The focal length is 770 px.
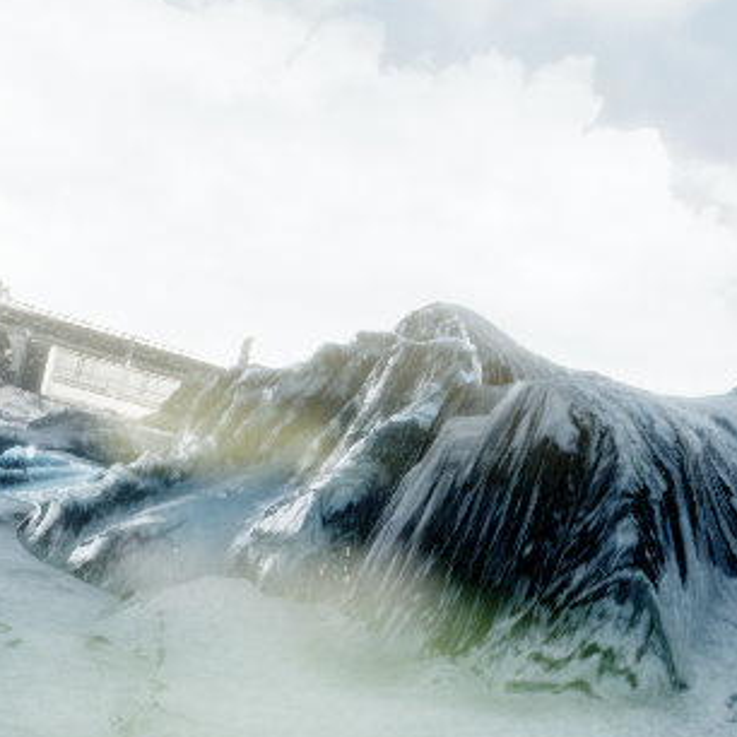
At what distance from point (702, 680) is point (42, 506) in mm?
7919

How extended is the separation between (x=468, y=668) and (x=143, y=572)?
4212 mm

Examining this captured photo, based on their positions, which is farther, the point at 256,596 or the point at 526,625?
the point at 256,596

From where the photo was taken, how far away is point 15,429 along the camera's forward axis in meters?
25.3

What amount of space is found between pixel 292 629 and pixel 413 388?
3443 mm

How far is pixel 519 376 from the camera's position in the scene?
11919mm

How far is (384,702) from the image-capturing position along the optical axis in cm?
518

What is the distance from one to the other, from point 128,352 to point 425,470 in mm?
37715

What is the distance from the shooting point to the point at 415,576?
21.6ft

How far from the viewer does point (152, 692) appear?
525 centimetres

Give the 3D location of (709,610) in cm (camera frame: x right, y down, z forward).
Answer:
(247, 182, 593)

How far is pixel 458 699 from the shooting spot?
17.0 ft

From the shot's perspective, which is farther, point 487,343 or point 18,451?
point 18,451

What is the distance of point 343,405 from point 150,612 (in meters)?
4.77

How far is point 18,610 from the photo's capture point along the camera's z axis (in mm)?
6368

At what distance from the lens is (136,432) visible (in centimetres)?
2586

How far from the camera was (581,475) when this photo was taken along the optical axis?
246 inches

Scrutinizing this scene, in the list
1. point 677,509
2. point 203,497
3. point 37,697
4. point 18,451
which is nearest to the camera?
point 37,697

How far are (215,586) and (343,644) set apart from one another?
68.8 inches

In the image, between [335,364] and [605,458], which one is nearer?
[605,458]

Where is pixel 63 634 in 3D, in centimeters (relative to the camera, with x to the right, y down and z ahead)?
(-262, 229, 607)

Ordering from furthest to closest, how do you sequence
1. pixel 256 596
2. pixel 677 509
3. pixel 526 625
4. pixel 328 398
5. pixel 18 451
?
pixel 18 451
pixel 328 398
pixel 256 596
pixel 677 509
pixel 526 625

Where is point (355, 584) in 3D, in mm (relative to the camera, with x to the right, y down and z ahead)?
(-133, 2080, 7221)
